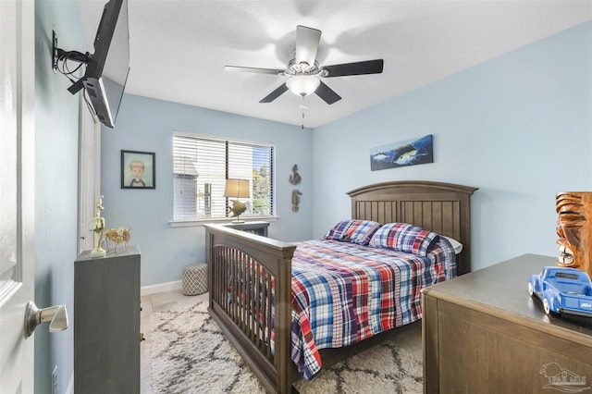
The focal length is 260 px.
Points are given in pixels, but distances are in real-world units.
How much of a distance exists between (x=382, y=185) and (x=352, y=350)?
85.7 inches

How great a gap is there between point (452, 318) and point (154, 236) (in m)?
3.44

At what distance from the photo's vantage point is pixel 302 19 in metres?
1.93

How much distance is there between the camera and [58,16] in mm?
1322

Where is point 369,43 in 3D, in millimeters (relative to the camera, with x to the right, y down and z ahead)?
(621, -1293, 2238)

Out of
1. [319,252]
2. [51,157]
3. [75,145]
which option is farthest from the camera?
[319,252]

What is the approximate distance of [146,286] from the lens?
3332 mm

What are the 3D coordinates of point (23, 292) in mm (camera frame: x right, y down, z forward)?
(-554, 195, 539)

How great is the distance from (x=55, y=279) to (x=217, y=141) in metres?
2.91

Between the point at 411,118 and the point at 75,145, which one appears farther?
the point at 411,118

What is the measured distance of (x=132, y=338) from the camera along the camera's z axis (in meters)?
1.38

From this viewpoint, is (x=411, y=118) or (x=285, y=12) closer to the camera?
(x=285, y=12)

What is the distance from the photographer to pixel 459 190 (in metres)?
2.71

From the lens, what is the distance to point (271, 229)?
439 cm

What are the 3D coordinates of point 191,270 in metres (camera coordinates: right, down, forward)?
(-1.33, 0.93, 3.36)

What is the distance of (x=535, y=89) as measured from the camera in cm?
228

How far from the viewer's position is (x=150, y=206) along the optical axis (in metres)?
3.40

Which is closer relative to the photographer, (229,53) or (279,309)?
(279,309)

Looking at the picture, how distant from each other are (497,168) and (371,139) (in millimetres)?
1601

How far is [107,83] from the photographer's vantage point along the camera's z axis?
52.0 inches

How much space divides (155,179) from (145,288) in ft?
4.49

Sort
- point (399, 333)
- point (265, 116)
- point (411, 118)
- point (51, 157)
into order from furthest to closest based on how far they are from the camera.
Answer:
point (265, 116), point (411, 118), point (399, 333), point (51, 157)

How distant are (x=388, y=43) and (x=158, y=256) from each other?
11.5 feet
